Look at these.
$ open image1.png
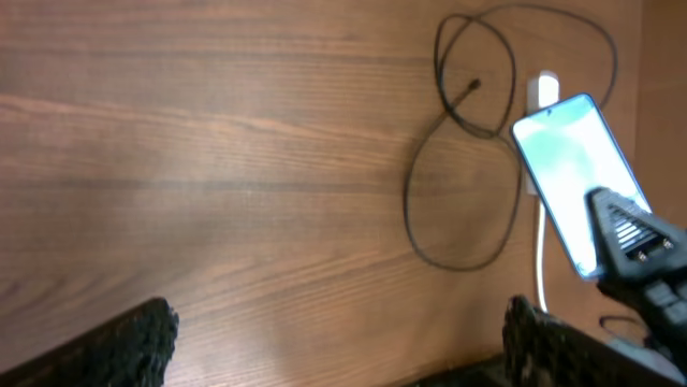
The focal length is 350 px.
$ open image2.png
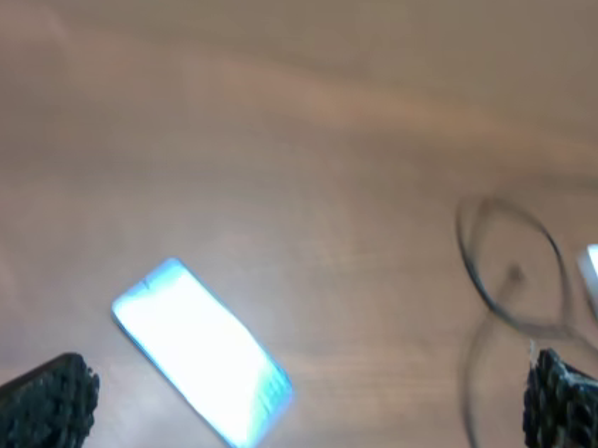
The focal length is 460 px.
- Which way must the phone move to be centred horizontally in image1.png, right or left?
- left
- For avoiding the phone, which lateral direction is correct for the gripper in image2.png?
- right
